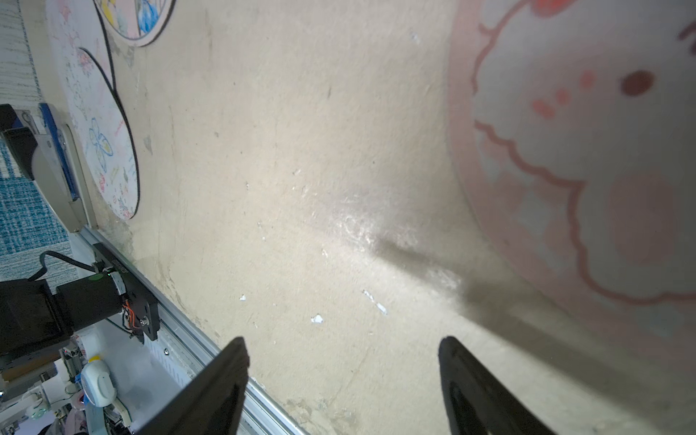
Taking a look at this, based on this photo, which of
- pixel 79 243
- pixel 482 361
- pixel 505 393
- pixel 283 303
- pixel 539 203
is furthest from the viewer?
pixel 79 243

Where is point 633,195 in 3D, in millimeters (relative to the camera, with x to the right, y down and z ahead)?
(89, -6, 75)

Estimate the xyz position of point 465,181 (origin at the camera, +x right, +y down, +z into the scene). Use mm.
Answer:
(49, -13, 99)

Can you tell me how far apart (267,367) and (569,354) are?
20.8cm

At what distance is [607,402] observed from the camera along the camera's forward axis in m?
0.090

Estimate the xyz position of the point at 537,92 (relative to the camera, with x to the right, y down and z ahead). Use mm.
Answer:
(65, -38, 81)

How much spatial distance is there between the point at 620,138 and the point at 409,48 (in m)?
0.075

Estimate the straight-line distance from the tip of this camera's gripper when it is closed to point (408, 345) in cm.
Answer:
5.1

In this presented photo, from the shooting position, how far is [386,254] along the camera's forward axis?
0.412ft

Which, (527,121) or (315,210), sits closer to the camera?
(527,121)

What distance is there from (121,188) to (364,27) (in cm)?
34.8

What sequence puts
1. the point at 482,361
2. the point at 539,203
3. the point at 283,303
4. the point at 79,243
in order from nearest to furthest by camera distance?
1. the point at 539,203
2. the point at 482,361
3. the point at 283,303
4. the point at 79,243

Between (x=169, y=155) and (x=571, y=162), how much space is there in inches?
10.88

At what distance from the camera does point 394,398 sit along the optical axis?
14.4 centimetres

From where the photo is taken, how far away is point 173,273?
10.95 inches

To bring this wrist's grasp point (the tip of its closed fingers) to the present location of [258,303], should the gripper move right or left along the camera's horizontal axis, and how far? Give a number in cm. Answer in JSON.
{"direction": "left", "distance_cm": 7.0}

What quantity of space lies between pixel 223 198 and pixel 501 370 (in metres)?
0.200

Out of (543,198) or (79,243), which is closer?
(543,198)

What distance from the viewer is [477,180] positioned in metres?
0.096

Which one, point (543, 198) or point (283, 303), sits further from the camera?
point (283, 303)

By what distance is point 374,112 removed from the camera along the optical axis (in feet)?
0.368

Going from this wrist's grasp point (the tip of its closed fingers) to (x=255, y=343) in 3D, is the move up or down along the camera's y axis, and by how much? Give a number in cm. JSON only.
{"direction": "down", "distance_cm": 5.4}

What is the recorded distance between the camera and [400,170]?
0.367ft

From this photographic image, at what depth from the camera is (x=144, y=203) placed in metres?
0.279

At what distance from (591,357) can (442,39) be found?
0.123 metres

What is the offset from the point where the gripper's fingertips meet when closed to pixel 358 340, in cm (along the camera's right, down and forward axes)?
(0.9, 2.0, 5.4)

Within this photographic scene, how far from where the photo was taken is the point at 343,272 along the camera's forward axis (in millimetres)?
143
